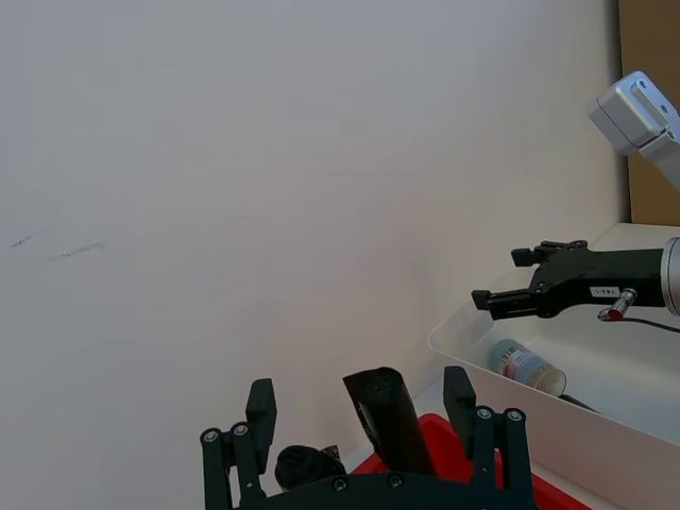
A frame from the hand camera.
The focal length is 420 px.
**Find the real distance, not the image one, between the point at (x=599, y=283) and the point at (x=519, y=276).**
216 millimetres

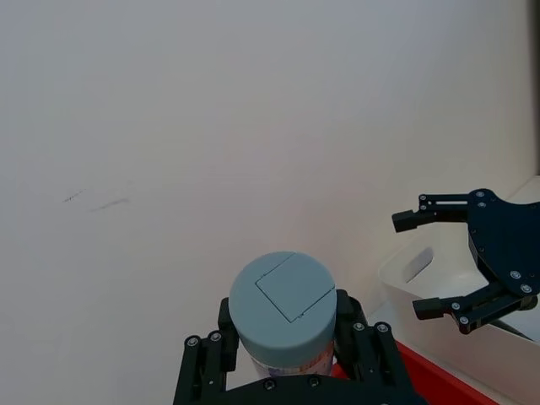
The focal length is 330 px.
**Find the real distance, not the image one, between the point at (x=477, y=299) and the point at (x=380, y=24).**
429 millimetres

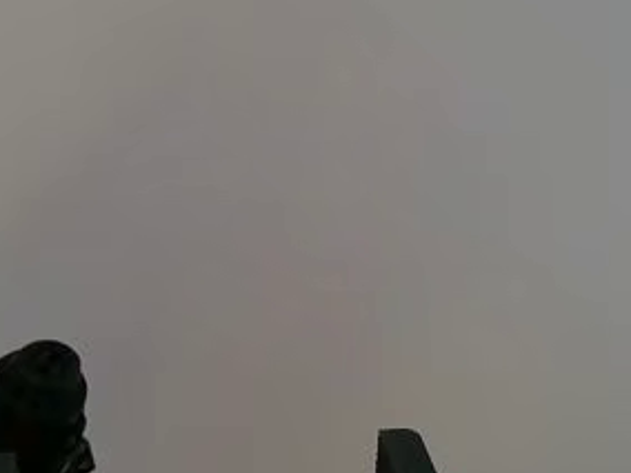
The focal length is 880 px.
**Find the real distance, not the image one, between the point at (x=216, y=147) and the point at (x=627, y=174).**
186 millimetres

